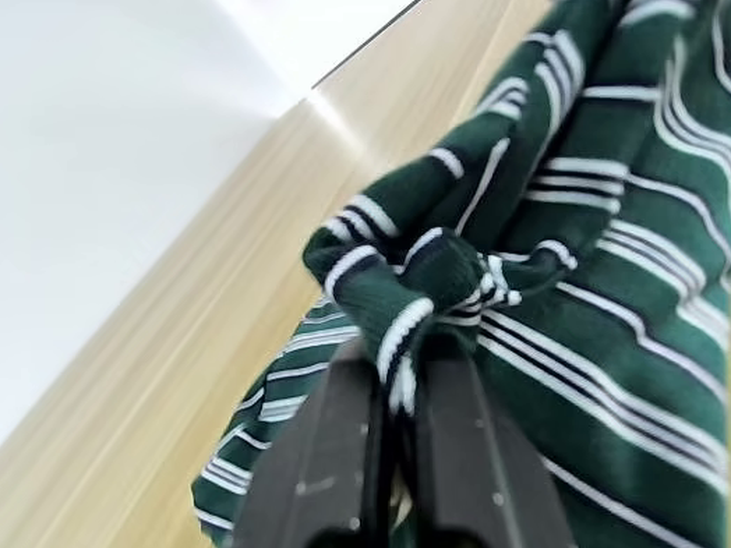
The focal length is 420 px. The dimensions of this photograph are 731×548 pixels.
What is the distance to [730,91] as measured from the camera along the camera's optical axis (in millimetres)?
116

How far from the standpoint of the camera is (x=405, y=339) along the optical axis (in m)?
0.069

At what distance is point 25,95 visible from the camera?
23.63 inches

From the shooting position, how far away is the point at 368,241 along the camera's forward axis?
87 mm

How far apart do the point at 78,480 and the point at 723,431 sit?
42.6 centimetres

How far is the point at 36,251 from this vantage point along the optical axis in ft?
1.905

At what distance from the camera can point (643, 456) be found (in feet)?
0.295

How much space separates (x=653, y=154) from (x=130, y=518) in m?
0.338

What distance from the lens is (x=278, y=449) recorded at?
0.062 metres

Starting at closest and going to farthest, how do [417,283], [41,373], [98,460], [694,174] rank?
[417,283], [694,174], [98,460], [41,373]

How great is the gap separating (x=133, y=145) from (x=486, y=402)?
75.7 centimetres

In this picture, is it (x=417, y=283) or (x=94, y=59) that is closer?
(x=417, y=283)

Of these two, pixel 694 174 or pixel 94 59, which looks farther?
pixel 94 59

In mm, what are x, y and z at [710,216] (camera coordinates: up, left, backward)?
(16, -96, -111)

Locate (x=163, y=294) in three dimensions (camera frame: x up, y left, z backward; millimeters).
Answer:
(-28, 261, -569)

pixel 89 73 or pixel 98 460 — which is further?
pixel 89 73

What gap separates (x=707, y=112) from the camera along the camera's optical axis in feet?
0.377

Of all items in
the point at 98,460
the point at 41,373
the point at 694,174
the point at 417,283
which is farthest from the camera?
the point at 41,373

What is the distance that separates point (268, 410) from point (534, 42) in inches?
5.77

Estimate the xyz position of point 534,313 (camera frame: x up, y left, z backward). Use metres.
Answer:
(-0.009, -0.041, -0.099)

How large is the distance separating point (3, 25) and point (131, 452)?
0.616 metres

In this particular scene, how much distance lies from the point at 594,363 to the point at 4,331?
670 mm

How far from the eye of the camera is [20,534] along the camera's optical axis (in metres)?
0.352
